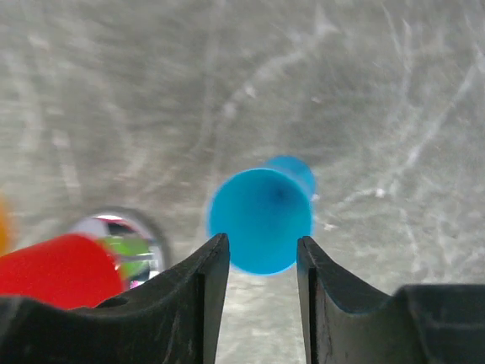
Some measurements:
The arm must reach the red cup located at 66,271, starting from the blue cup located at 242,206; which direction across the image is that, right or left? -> left
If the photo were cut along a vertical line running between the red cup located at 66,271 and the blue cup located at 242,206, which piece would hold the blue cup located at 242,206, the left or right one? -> right
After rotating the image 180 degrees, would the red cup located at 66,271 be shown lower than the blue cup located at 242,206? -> no
